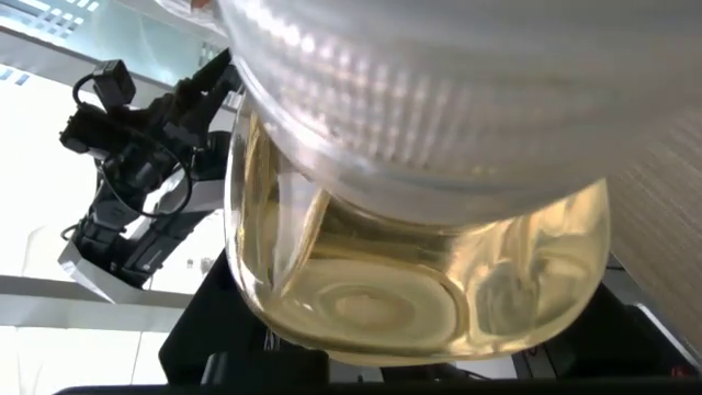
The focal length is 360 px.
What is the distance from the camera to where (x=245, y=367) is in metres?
0.065

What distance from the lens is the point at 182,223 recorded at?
406mm

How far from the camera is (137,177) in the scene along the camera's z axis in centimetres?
36.0

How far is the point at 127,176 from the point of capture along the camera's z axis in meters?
0.358

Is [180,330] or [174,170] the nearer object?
[180,330]

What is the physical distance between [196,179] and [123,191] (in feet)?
0.232

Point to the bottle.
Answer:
(417, 219)

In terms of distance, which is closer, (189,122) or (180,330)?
(180,330)

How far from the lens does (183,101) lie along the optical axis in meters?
0.346

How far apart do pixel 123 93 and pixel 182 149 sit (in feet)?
0.256

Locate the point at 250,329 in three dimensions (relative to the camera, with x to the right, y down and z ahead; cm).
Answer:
(-2.1, 2.8, 7.5)

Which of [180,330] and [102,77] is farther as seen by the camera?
[102,77]

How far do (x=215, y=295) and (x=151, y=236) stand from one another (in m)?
0.376

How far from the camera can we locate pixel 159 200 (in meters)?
0.385

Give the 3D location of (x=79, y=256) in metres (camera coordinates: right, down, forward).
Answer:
(-0.300, 0.068, 0.395)

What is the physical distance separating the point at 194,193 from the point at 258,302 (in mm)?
348

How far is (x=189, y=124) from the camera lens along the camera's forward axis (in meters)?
0.339

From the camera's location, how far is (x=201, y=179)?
38.5 cm
